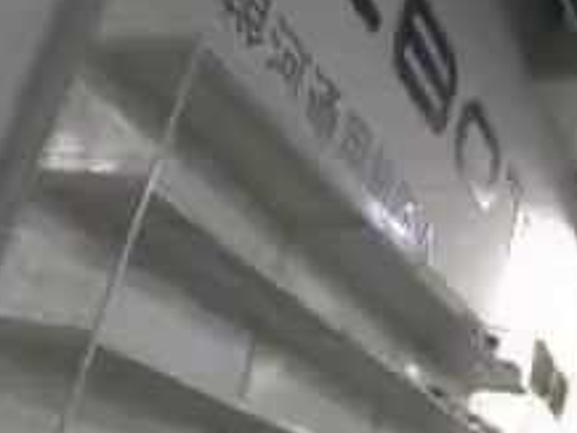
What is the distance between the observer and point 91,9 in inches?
77.72

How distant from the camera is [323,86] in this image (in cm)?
292.7

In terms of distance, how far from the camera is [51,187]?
6.015 feet

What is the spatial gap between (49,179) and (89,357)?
37.3 centimetres

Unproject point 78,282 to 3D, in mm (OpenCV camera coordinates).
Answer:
(-451, 147, 1959)

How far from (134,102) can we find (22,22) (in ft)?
0.887

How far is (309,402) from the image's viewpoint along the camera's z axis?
9.593 ft

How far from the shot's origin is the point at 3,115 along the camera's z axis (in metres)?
1.840

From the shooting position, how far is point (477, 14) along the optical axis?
13.400ft

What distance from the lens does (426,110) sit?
144.15 inches

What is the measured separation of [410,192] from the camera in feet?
11.700

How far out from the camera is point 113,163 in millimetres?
1929

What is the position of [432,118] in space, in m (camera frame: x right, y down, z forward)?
(0.612, -0.410, 3.720)

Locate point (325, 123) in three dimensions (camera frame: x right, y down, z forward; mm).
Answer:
(130, -304, 2958)

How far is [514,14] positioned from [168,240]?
122.05 inches
